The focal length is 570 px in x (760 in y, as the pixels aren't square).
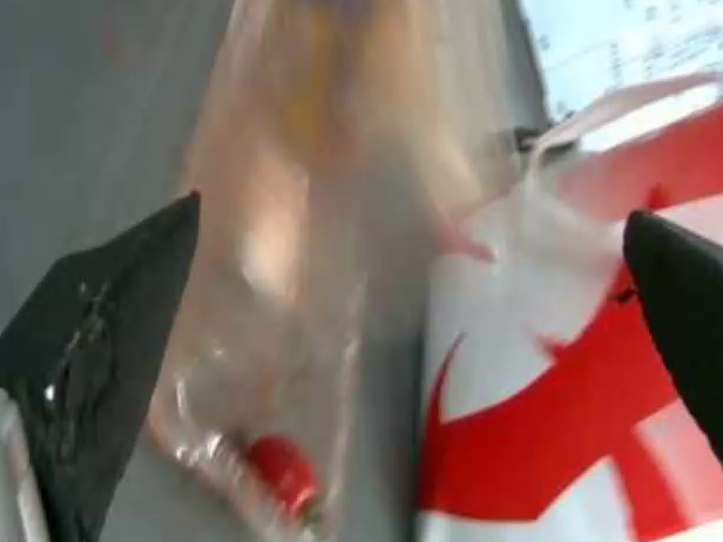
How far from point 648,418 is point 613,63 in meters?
2.928

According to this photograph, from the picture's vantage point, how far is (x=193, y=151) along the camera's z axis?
23.2cm

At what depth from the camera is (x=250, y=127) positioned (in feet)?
0.899

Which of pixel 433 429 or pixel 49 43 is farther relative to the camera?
pixel 433 429

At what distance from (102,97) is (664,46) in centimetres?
311.7

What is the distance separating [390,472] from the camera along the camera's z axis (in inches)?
13.52

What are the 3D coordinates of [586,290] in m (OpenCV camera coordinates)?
(0.133, 0.008, 0.335)

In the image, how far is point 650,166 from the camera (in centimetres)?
34.9

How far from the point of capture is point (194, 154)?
0.233 metres

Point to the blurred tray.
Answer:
(296, 277)

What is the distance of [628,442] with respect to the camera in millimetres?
295

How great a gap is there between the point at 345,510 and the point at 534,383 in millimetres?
125

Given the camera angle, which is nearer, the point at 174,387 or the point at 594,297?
the point at 174,387

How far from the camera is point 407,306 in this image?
0.429m

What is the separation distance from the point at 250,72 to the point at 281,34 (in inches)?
1.67

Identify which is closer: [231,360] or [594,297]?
[231,360]

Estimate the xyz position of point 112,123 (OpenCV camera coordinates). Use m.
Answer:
(-0.086, -0.038, 0.196)

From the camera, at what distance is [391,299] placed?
15.79 inches
